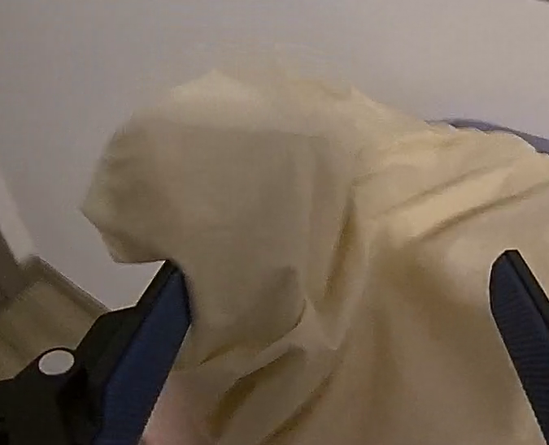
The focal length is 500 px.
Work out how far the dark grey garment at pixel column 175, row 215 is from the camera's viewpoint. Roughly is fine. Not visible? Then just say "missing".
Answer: missing
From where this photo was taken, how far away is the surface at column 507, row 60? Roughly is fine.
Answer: 28 centimeters
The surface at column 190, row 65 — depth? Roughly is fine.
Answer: 44 centimeters
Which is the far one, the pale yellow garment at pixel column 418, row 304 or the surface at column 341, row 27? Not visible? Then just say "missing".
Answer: the surface at column 341, row 27
